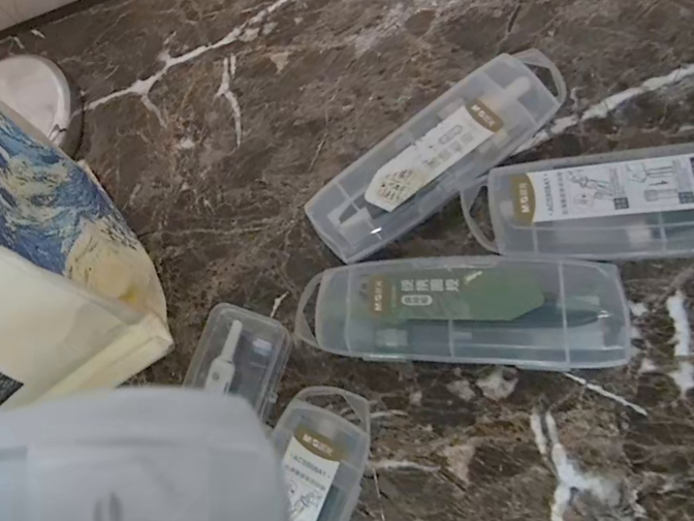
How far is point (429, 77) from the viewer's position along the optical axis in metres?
0.426

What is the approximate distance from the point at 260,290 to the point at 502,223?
12.5 centimetres

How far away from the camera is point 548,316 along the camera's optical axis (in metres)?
0.347

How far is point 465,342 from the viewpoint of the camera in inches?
13.81

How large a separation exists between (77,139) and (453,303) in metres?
0.281

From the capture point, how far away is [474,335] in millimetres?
351

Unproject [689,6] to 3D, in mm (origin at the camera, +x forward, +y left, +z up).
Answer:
(404, -156, 118)

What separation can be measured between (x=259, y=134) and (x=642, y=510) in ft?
0.817

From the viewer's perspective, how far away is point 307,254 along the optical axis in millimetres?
403

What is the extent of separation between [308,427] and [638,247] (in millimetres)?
158

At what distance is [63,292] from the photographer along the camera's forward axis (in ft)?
1.014

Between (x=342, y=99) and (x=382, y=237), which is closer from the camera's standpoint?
(x=382, y=237)

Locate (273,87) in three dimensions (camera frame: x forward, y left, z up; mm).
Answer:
(449, 47, 103)

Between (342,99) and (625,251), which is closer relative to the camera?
(625,251)

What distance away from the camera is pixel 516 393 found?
0.356 meters

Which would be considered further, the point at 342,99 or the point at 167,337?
the point at 342,99

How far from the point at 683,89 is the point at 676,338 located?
11.3 cm

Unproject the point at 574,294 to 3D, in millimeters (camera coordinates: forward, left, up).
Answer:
(348, -88, -11)

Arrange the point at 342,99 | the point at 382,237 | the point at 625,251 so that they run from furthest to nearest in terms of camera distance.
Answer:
1. the point at 342,99
2. the point at 382,237
3. the point at 625,251

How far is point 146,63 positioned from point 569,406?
0.327m

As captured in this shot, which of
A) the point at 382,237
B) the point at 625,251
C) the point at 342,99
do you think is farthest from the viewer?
the point at 342,99

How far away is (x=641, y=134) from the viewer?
38.6 cm

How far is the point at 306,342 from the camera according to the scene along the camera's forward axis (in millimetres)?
383
